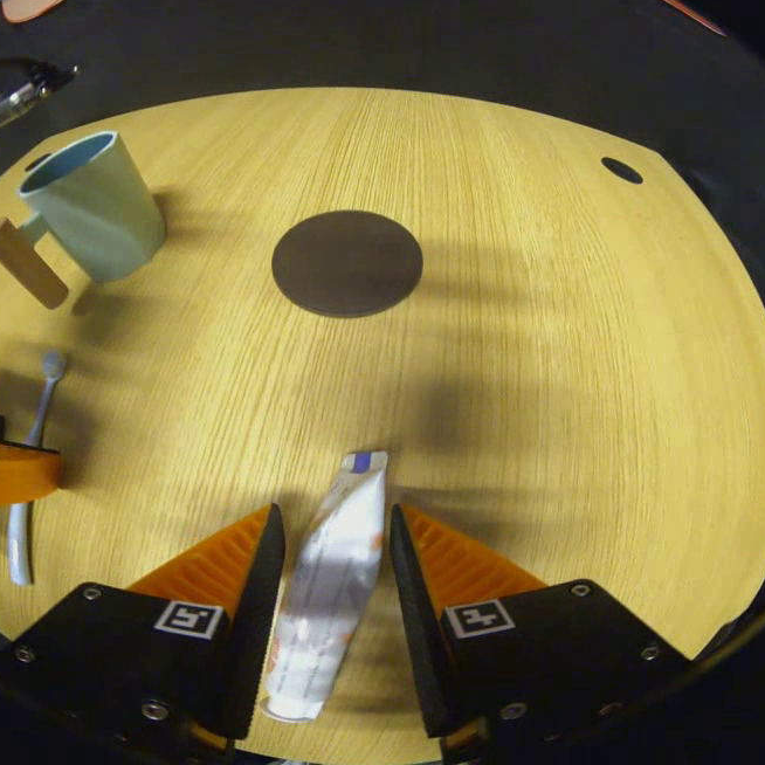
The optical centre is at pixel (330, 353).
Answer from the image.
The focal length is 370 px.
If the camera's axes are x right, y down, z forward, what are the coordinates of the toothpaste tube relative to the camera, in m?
(0.002, 0.088, 0.116)
